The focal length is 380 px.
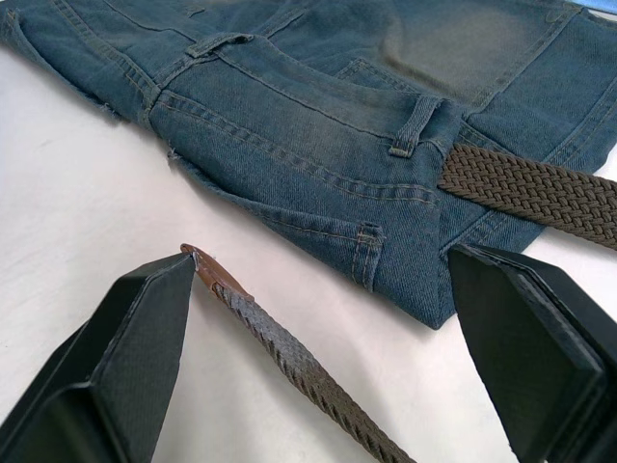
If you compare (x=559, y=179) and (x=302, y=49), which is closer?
(x=559, y=179)

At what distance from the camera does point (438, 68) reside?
24.1 centimetres

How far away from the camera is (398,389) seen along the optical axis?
0.148 meters

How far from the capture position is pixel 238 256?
0.619 ft

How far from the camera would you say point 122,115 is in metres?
0.235

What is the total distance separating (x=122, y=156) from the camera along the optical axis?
0.739 feet

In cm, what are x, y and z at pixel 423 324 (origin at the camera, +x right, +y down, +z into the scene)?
(5.0, 4.2, 16.5)

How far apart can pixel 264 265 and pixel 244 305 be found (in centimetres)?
3.3

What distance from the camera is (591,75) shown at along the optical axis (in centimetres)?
24.9

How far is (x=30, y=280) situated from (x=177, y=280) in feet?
0.424

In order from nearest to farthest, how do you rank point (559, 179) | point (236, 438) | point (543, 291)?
point (543, 291) → point (236, 438) → point (559, 179)

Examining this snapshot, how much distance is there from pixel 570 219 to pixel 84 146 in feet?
0.905

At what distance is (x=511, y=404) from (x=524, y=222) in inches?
5.66

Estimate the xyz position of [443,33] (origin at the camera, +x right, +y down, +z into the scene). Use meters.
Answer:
(0.096, -0.140, 0.266)

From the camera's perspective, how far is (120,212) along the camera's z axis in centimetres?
20.1

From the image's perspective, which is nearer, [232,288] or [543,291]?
[543,291]

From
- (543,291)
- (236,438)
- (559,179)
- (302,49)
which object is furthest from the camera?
(302,49)

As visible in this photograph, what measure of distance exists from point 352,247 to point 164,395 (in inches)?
4.05

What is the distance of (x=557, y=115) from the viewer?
233 mm

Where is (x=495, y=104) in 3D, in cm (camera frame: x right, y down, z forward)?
(11.5, -7.7, 23.2)

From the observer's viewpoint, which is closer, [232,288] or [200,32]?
[232,288]

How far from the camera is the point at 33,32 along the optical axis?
0.806 feet

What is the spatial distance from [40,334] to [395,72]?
0.776 feet
